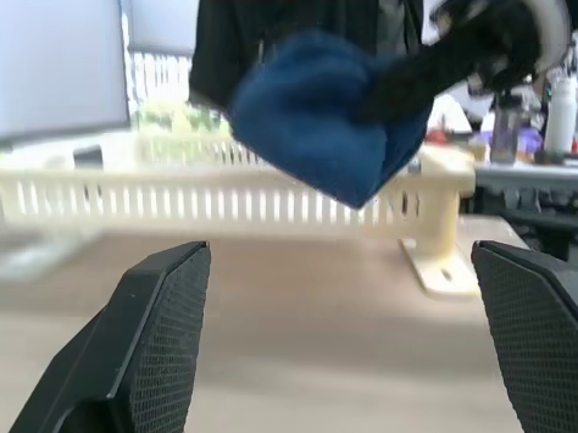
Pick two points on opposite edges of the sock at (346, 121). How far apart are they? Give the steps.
Physical size ~ 10.4 cm
Opposite edges: (250, 70), (411, 157)
Size in the image = sqrt((411 - 250)**2 + (157 - 70)**2) = 183 px
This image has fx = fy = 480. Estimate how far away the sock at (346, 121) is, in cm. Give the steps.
Depth = focal length * physical size / size in the image = 480 * 10.4 / 183 = 27.3 cm
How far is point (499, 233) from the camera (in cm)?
50.3
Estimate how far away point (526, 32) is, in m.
0.251
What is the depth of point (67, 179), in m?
0.312
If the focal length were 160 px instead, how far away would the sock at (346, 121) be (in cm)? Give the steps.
Depth = focal length * physical size / size in the image = 160 * 10.4 / 183 = 9.1 cm
